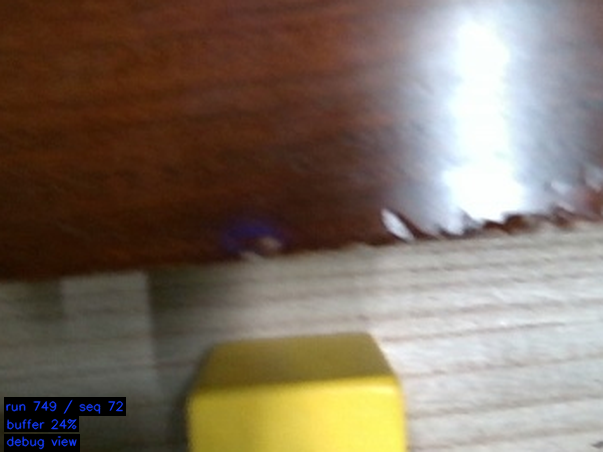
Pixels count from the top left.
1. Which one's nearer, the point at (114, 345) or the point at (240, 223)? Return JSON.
{"result": "point at (240, 223)"}
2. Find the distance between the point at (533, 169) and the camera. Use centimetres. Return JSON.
{"result_cm": 11.1}
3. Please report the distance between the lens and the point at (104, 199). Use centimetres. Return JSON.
{"result_cm": 11.0}
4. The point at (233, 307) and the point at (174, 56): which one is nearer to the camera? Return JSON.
{"result": "point at (174, 56)"}
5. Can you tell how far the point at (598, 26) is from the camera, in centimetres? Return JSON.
{"result_cm": 11.1}
